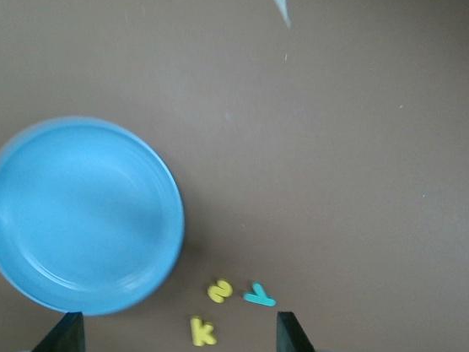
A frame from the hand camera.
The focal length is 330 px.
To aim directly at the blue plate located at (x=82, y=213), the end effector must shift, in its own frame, up.
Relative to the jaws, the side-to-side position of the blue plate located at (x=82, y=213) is 115 millimeters left.
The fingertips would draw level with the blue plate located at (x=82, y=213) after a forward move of 181 millimeters.
